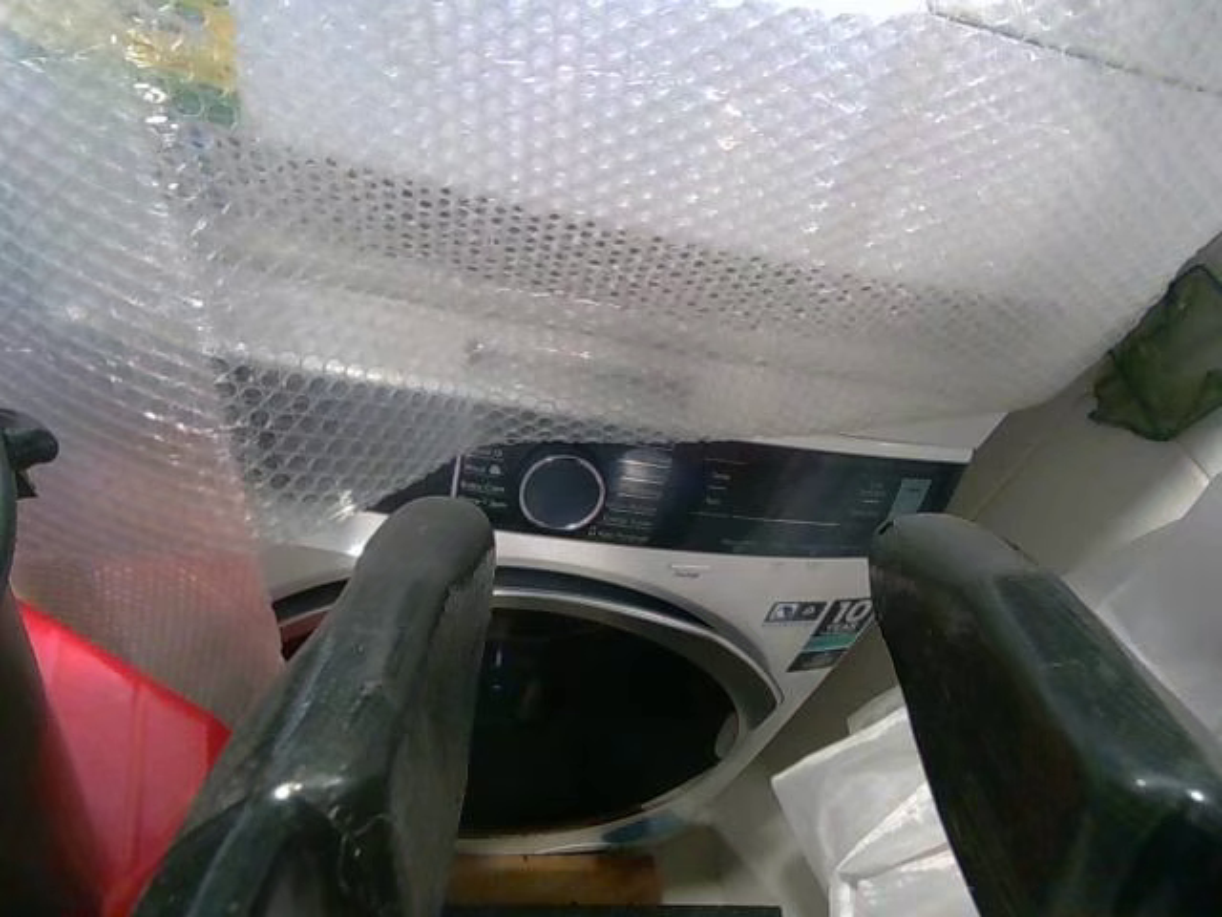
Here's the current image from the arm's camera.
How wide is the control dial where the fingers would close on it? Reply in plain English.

Around 2.0 in, I'd say.

